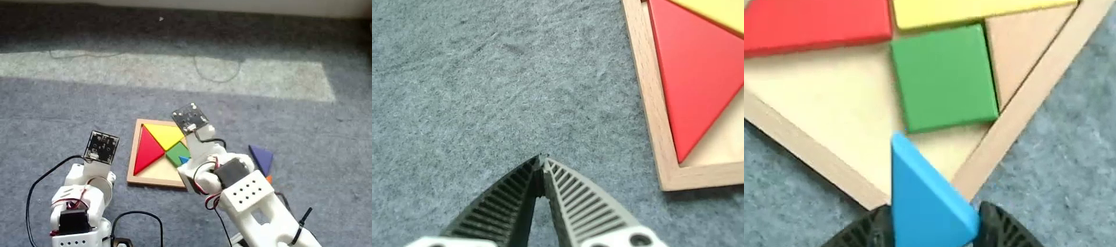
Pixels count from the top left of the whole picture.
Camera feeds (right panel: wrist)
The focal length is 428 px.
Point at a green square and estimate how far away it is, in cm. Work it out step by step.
Location: (944, 78)
Edge pixels: (936, 30), (952, 126)
Size in pixels = √((952 - 936)² + (126 - 30)²) = 97 px
True size ≈ 3.6 cm
Distance = focal length × true size / size in pixels = 428 × 3.6 / 97 = 15.9 cm
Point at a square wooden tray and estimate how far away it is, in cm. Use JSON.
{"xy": [784, 132], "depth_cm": 16.3}
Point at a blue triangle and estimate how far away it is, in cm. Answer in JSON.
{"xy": [922, 215], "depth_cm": 11.2}
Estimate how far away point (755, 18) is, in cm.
16.1
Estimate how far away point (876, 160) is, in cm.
17.0
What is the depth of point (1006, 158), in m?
0.172
